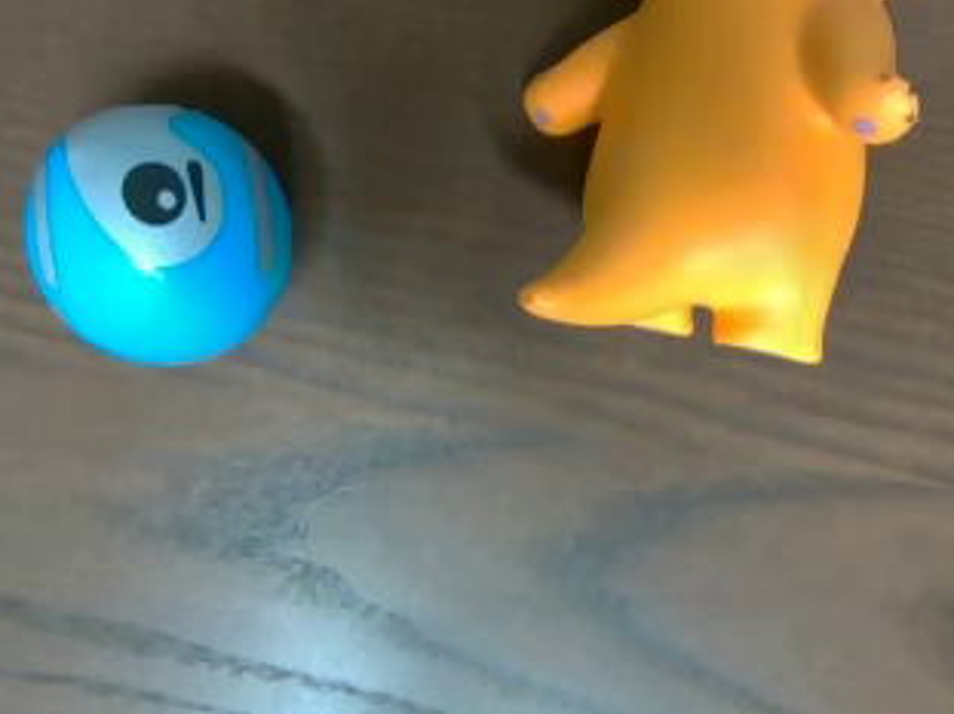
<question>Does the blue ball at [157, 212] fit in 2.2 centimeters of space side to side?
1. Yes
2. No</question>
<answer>2</answer>
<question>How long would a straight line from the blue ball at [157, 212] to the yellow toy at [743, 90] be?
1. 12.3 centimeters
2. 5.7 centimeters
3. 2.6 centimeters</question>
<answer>1</answer>
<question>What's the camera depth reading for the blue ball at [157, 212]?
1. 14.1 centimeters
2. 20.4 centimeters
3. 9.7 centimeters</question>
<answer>2</answer>
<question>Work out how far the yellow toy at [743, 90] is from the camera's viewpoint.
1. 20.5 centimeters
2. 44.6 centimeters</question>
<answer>1</answer>
